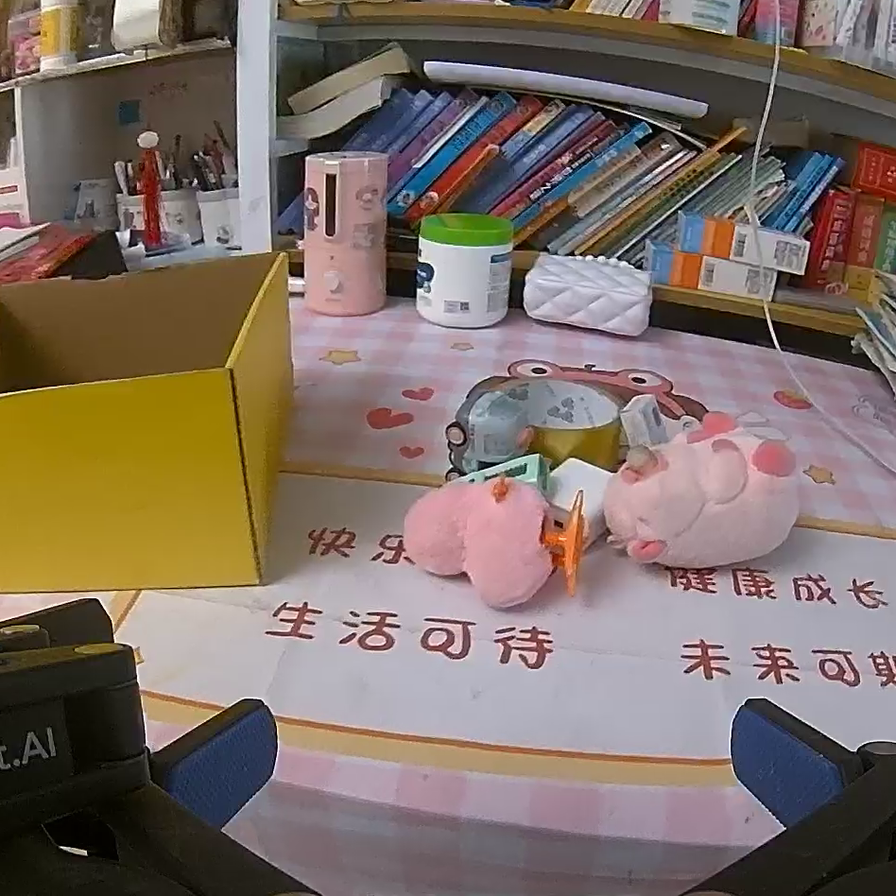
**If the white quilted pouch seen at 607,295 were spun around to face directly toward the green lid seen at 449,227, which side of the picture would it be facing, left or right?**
left

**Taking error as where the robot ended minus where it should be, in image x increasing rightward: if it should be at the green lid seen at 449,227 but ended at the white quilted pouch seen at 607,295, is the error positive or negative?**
positive

